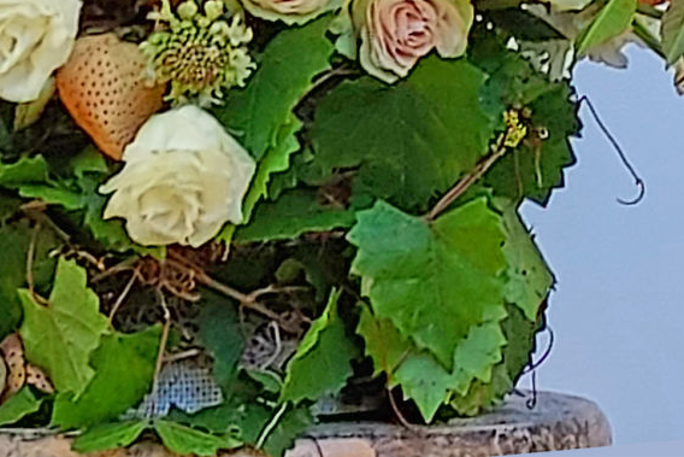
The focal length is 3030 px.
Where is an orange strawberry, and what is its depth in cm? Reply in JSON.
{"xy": [108, 91], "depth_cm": 103.4}
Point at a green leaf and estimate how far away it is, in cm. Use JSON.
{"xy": [277, 100], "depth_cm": 102.6}
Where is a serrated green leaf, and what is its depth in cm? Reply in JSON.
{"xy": [432, 271], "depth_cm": 102.3}
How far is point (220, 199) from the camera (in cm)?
100.1
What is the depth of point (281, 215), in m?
1.044
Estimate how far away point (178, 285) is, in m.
1.064
